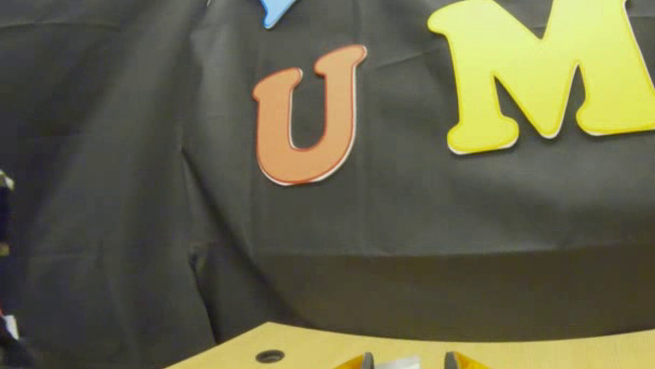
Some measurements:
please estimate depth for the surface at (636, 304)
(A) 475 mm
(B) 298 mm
(B)
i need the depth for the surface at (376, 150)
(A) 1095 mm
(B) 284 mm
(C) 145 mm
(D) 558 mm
(D)
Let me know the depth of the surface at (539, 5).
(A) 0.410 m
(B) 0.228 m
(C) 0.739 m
(A)
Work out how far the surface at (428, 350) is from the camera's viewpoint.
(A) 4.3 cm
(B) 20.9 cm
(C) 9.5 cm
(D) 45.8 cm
(D)
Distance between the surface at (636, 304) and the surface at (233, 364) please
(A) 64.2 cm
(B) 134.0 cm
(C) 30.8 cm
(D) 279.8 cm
(A)
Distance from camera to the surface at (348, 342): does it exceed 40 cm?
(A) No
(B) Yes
(B)
